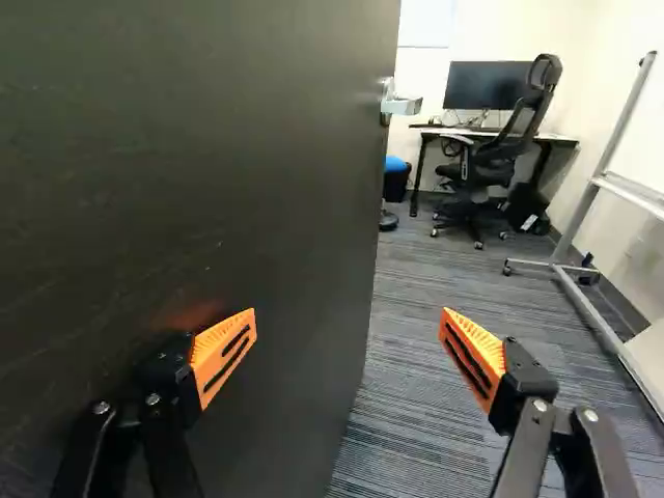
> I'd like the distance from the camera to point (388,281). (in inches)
63.8 in
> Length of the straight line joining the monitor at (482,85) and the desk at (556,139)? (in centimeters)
75.2 cm
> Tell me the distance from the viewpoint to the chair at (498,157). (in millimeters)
1728 mm
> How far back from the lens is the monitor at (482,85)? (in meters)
2.073 m
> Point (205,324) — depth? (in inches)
6.8 in
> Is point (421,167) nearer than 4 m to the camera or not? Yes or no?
yes
